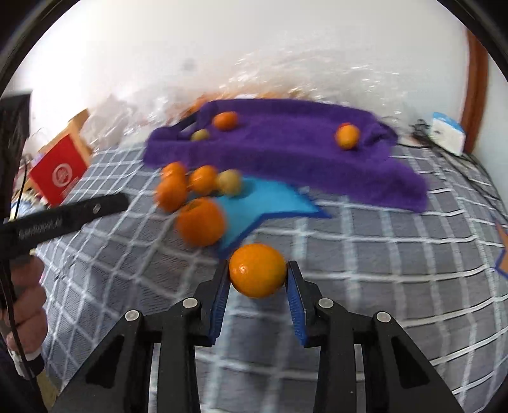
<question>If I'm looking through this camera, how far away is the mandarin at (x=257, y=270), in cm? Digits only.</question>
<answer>9.9</answer>
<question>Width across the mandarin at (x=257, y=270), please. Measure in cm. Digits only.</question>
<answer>3.1</answer>
